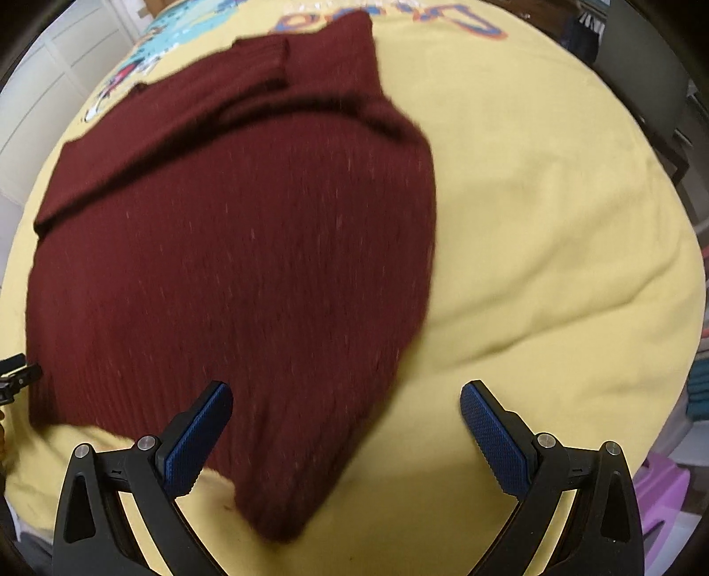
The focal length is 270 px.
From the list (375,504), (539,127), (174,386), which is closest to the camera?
(375,504)

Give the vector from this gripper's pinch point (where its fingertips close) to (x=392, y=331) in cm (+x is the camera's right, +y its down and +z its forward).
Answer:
(2.0, -2.3, 0.0)

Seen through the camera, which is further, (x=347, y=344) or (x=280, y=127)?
(x=280, y=127)

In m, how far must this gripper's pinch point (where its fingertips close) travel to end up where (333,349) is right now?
0.016

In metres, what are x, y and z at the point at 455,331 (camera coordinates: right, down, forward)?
(0.054, 0.015, 0.131)

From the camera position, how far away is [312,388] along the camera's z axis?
12.8cm

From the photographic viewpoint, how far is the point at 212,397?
9.1cm

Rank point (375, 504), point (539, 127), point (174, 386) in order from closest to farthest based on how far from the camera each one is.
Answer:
1. point (375, 504)
2. point (174, 386)
3. point (539, 127)

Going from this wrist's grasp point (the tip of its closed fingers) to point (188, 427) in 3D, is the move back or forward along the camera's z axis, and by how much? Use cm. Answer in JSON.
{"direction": "back", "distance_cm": 5.7}

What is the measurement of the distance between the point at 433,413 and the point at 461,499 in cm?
5.1

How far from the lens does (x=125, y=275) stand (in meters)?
0.150

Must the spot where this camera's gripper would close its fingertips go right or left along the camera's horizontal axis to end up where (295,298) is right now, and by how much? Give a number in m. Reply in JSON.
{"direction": "left", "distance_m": 0.028}

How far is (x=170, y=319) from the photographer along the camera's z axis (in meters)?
0.140

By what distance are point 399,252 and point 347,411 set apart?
8.3 cm

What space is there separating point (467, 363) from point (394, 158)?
124 millimetres

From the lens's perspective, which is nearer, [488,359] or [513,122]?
[488,359]

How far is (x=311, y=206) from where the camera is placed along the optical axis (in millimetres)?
145

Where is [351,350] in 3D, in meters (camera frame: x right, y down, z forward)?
(0.001, 0.023, 0.129)

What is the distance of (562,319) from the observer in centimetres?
12.1

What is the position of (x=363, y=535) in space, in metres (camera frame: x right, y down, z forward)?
(0.007, 0.122, 0.105)

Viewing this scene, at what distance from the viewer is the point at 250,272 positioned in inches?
5.53

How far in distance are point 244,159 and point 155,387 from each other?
0.530 ft

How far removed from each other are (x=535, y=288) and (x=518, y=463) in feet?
0.341

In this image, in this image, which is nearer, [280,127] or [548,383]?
[548,383]

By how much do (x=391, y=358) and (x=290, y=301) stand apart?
5.8 cm

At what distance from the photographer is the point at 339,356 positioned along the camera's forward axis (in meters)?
0.129

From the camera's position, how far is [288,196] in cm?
14.8
